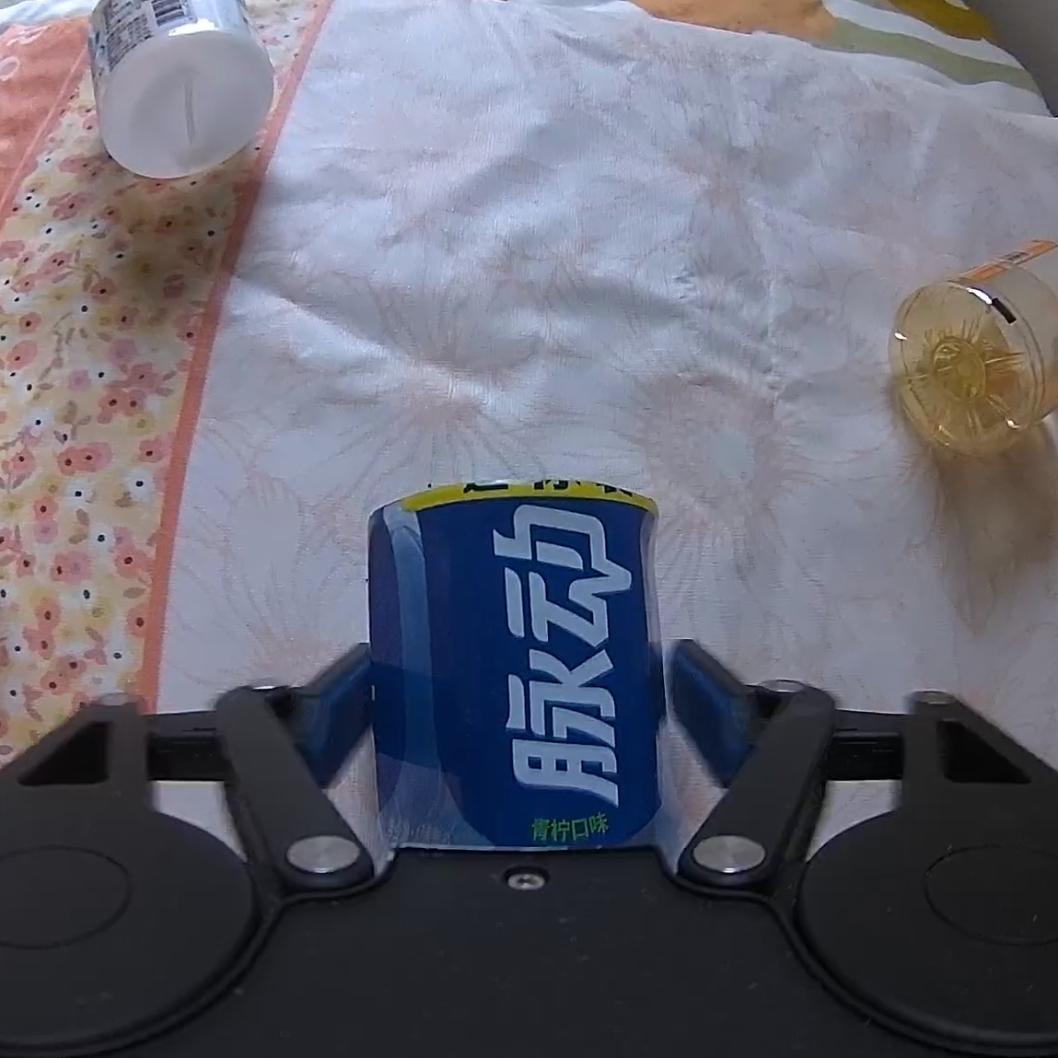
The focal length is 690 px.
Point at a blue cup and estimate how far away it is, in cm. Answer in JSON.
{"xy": [517, 665], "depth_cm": 11.0}
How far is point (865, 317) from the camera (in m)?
0.222
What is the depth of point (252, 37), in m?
0.169
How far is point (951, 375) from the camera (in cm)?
19.1
